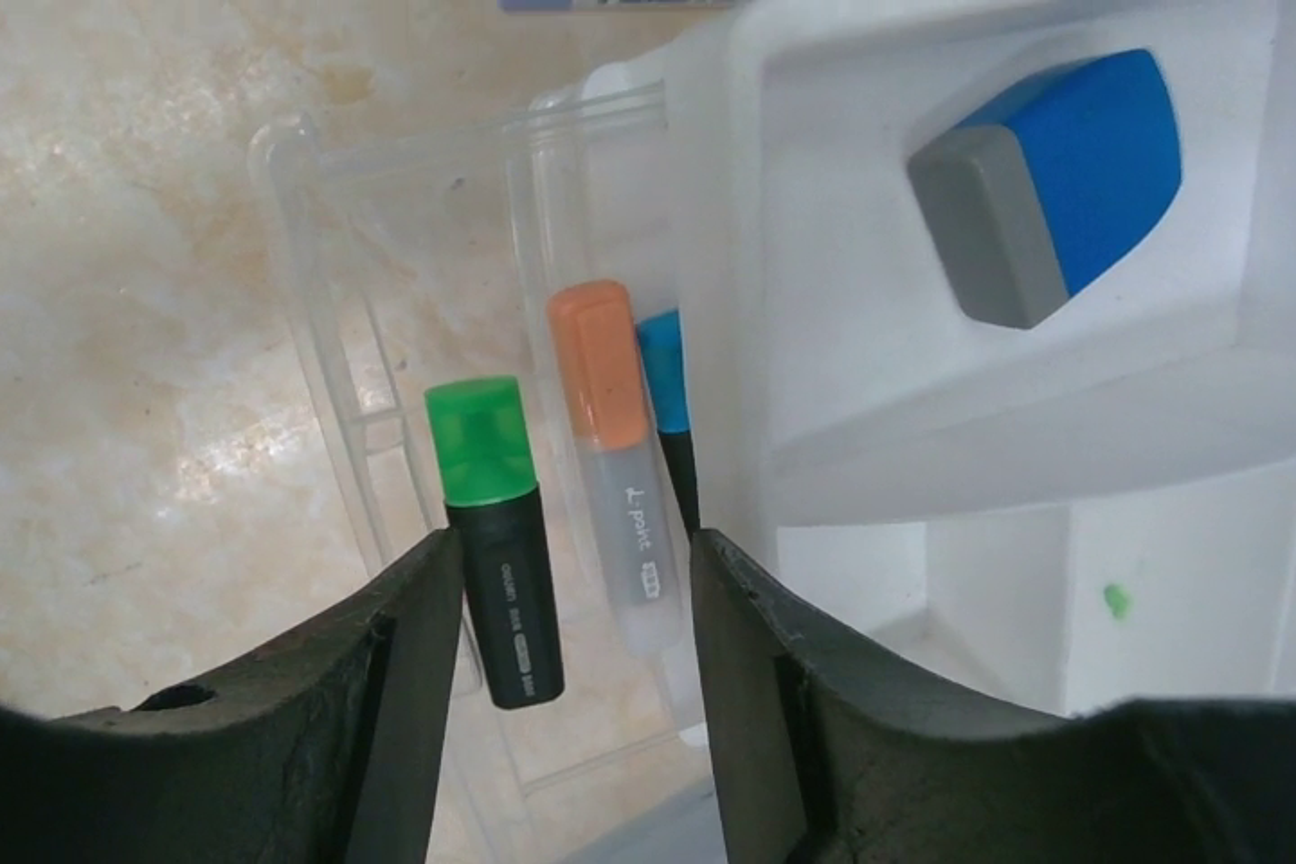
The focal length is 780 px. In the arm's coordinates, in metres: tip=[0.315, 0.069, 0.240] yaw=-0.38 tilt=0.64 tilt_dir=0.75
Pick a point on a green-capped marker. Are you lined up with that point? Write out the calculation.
Green-capped marker: at (477, 423)
Where the gripper would land if lowered vertically: (504, 443)
Gap right in the image ≈ -0.008 m
Gap up in the image ≈ 0.006 m
Image right, in the arm's axes = (cos(yaw), sin(yaw)) = (cos(-0.38), sin(-0.38)) = (0.929, -0.371)
Image up, in the arm's axes = (-sin(yaw), cos(yaw)) = (0.371, 0.929)
Move = gap right × image right + gap up × image up = -0.008 × (0.929, -0.371) + 0.006 × (0.371, 0.929) = (-0.005, 0.009) m
New position = tip + move = (0.315, 0.069) + (-0.005, 0.009) = (0.310, 0.078) m
Distance to move = √((-0.005)² + 0.009²) = 0.010 m
Lined up (within 0.02 m)? 0.010 < 0.02, so yes
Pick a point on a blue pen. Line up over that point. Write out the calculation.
Blue pen: at (657, 333)
Where the gripper would land if lowered vertically: (504, 443)
Gap right in the image ≈ 0.044 m
Gap up in the image ≈ 0.026 m
Image right, in the arm's axes = (cos(yaw), sin(yaw)) = (cos(-0.38), sin(-0.38)) = (0.929, -0.371)
Image up, in the arm's axes = (-sin(yaw), cos(yaw)) = (0.371, 0.929)
Move = gap right × image right + gap up × image up = 0.044 × (0.929, -0.371) + 0.026 × (0.371, 0.929) = (0.051, 0.008) m
New position = tip + move = (0.315, 0.069) + (0.051, 0.008) = (0.366, 0.077) m
Distance to move = √(0.051² + 0.008²) = 0.052 m
Already lined up (within 0.02 m)? 0.052 ≥ 0.02, so no
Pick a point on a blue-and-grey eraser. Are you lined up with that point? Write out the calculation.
Blue-and-grey eraser: at (1044, 180)
Where the gripper would land if lowered vertically: (504, 443)
Gap right in the image ≈ 0.097 m
Gap up in the image ≈ 0.068 m
Image right, in the arm's axes = (cos(yaw), sin(yaw)) = (cos(-0.38), sin(-0.38)) = (0.929, -0.371)
Image up, in the arm's axes = (-sin(yaw), cos(yaw)) = (0.371, 0.929)
Move = gap right × image right + gap up × image up = 0.097 × (0.929, -0.371) + 0.068 × (0.371, 0.929) = (0.115, 0.027) m
New position = tip + move = (0.315, 0.069) + (0.115, 0.027) = (0.430, 0.096) m
Distance to move = √(0.115² + 0.027²) = 0.118 m
Lined up (within 0.02 m)? 0.118 ≥ 0.02, so no
